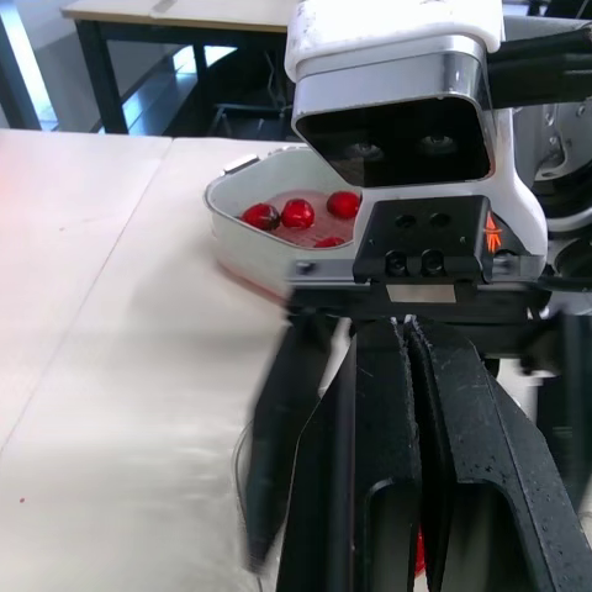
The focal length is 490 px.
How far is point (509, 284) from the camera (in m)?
0.13
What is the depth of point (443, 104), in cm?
9.5
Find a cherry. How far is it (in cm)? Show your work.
Location: (299, 212)
Edges: (281, 213), (313, 213)
Size in the image = 313 - 281 = 32 px
True size: about 3.0 cm
Depth = focal length * true size / size in the image = 490 * 3.0 / 32 = 45.9 cm
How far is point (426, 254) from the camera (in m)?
0.13
